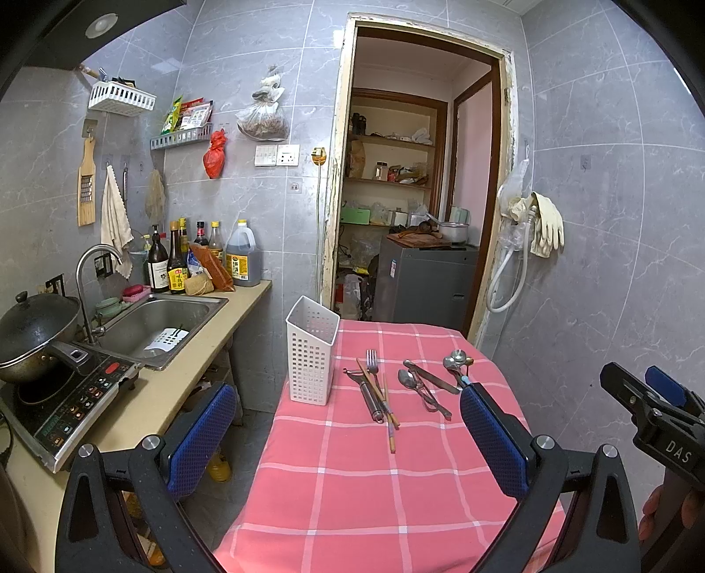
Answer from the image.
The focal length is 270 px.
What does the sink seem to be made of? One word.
Metal
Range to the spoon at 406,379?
21.8 in
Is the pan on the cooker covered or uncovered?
Covered with a lid
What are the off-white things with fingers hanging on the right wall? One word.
Gloves
